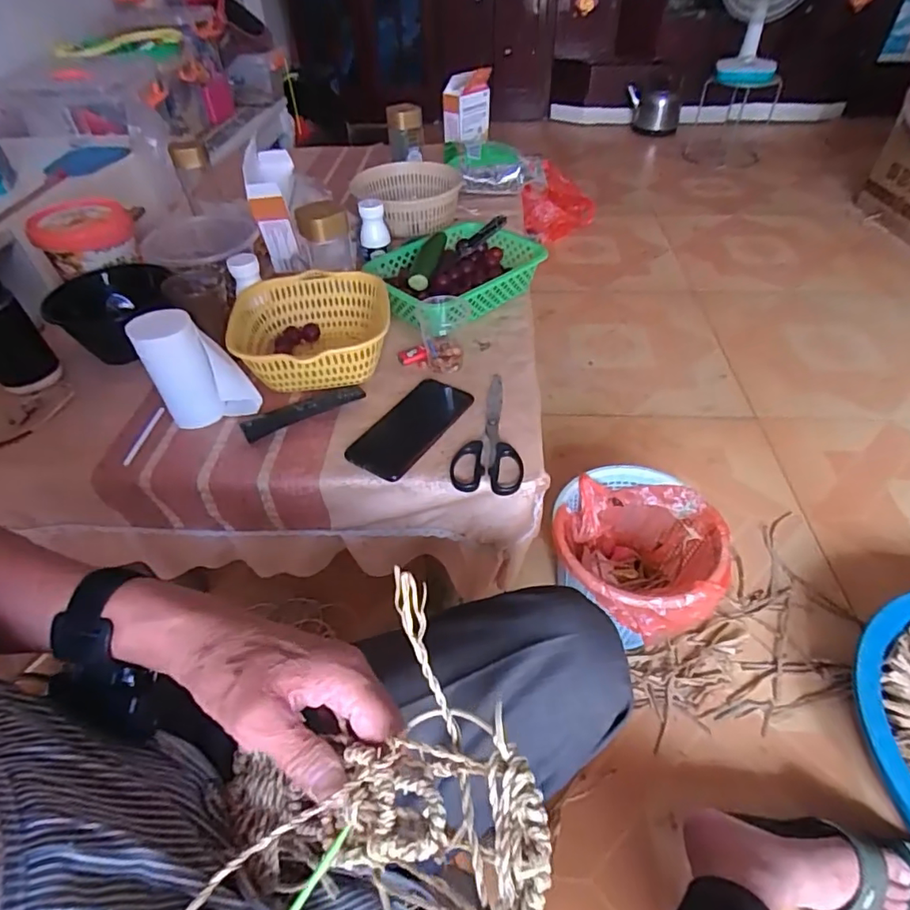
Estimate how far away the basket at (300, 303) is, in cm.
70.3
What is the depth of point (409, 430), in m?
0.615
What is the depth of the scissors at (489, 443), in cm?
62.0
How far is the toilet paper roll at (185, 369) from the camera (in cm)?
61.2
